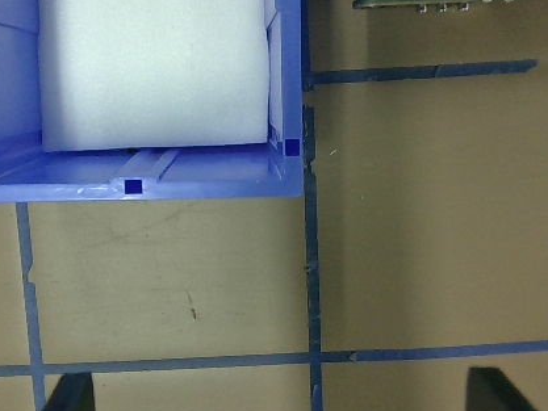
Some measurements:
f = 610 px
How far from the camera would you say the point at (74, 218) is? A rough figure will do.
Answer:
20 inches
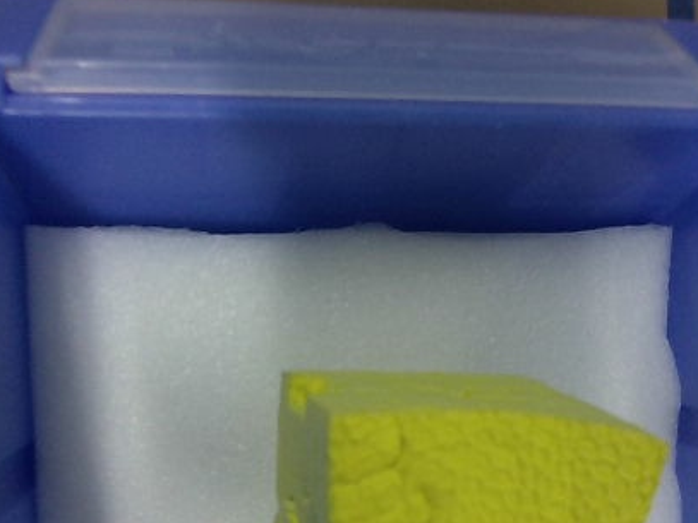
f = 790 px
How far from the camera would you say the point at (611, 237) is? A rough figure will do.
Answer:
9 inches
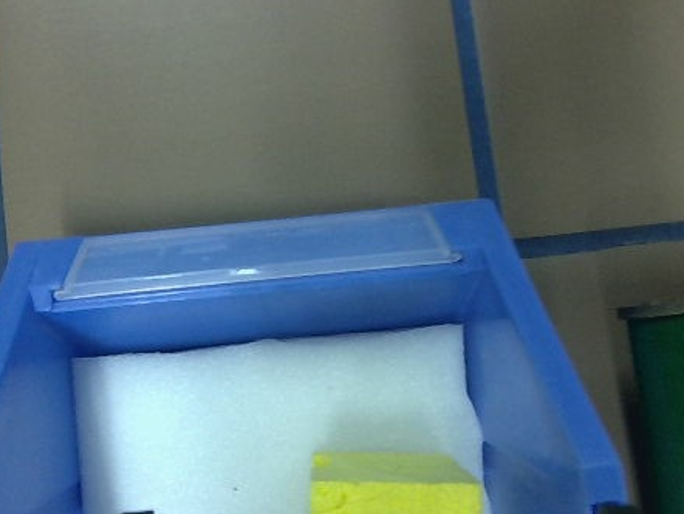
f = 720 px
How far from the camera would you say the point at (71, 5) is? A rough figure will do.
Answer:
14 inches
